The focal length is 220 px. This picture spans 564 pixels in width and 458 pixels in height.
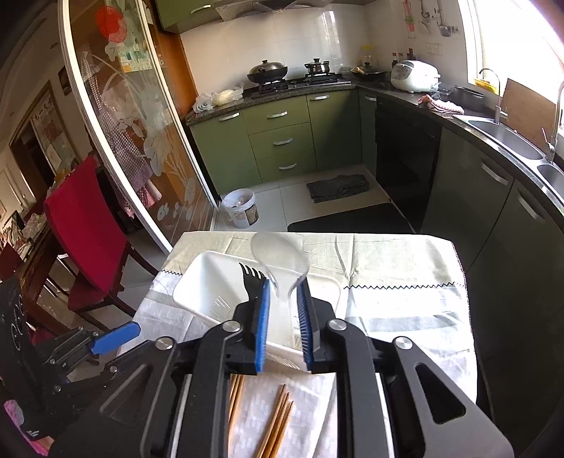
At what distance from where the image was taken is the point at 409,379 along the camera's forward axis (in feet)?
0.153

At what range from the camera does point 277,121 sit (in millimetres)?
1435

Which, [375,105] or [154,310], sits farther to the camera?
[375,105]

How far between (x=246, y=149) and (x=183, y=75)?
3.124ft

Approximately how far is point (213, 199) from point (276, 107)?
2.953 feet

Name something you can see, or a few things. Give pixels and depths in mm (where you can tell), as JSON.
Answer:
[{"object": "red chair", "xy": [85, 225]}, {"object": "fork", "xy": [252, 278]}, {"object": "clear plastic spoon", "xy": [280, 262]}, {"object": "holder", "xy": [203, 282], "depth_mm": 212}, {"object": "sink counter", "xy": [508, 141]}]

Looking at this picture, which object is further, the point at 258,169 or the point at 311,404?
the point at 258,169

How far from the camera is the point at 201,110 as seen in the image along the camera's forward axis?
1452 mm

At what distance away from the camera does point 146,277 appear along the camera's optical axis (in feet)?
4.693

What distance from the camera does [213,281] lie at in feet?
0.727

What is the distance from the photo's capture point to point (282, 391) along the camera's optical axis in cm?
22.8

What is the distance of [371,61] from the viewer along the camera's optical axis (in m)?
1.363

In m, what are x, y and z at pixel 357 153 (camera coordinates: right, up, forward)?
(0.652, 0.666, 1.671)

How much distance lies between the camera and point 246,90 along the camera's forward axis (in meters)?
1.611

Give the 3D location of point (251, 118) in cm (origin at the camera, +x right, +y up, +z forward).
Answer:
(-20.9, 81.3, 139.3)

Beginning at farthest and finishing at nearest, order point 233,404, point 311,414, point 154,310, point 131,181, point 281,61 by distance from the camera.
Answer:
point 281,61, point 131,181, point 154,310, point 233,404, point 311,414

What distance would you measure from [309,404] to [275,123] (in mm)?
1596

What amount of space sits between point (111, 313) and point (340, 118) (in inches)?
91.99
